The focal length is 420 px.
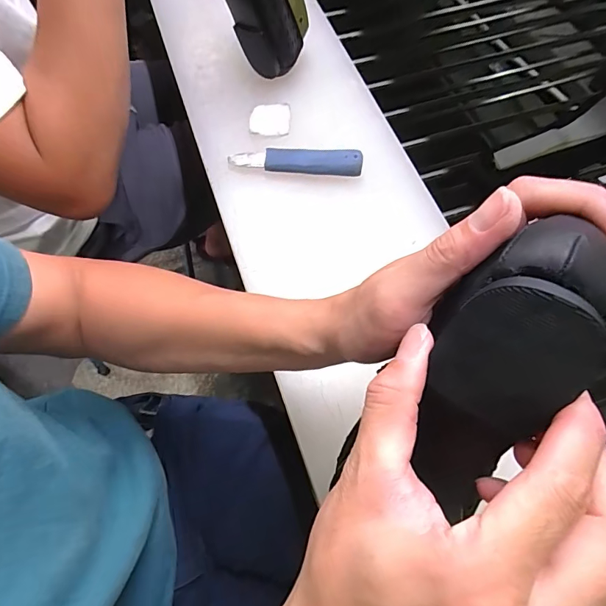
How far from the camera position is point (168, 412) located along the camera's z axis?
48.1 centimetres

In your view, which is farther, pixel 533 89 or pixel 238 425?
pixel 533 89

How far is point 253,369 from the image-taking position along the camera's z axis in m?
0.316

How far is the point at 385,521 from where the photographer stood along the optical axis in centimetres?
16.7

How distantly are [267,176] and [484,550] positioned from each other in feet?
1.448

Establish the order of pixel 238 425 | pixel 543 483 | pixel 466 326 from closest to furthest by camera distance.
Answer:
pixel 543 483
pixel 466 326
pixel 238 425

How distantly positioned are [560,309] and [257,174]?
0.410 metres

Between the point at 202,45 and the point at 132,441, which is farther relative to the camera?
the point at 202,45

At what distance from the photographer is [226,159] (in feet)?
1.658

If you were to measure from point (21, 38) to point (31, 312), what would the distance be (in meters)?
0.321

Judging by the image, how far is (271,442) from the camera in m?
0.469

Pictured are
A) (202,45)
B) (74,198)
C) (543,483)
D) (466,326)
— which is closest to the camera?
(543,483)

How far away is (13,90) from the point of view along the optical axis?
1.126ft

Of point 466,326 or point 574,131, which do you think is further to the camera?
point 574,131

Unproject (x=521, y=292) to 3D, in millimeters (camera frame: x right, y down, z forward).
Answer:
(80, -4, 154)

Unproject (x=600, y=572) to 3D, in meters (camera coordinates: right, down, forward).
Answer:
(0.099, 0.090, 0.140)

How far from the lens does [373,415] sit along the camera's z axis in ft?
0.609

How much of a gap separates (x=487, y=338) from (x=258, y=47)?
0.504 metres

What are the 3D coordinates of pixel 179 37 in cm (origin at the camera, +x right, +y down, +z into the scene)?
(-17.6, -38.0, 60.0)

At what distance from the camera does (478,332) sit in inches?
6.85

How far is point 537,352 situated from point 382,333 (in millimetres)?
70

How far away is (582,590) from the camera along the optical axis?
139 mm

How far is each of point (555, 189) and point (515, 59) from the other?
3.149 ft
